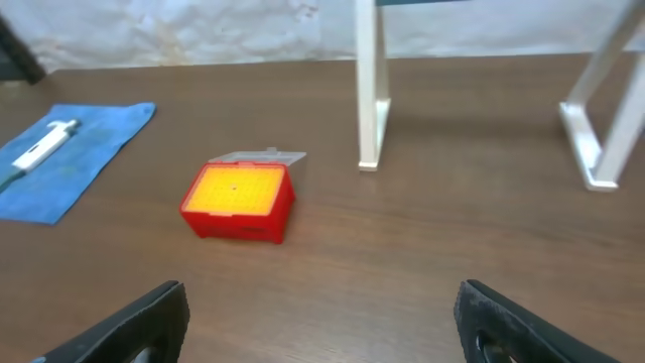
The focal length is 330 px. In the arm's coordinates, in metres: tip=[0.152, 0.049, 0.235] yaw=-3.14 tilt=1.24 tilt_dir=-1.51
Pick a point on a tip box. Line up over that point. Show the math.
Tip box: at (237, 202)
Going straight down, the gripper lands: below the image
Offset right in the image ~ -0.139 m
Offset up in the image ~ 0.209 m
Image right, in the arm's axes = (cos(yaw), sin(yaw)) = (cos(-3.14), sin(-3.14)) = (-1.000, -0.002)
Image up, in the arm's axes = (-sin(yaw), cos(yaw)) = (0.002, -1.000)
Move = offset right * image right + offset up * image up = -0.139 * (-1.000, -0.002) + 0.209 * (0.002, -1.000) = (0.139, -0.209) m
Goal = tip + move = (0.152, 0.049) + (0.139, -0.209) = (0.291, -0.160) m
Distance to move = sqrt(0.139**2 + (-0.209)**2) = 0.251 m
Lined up to begin with (within 0.02 m)? 0.251 >= 0.02, so no
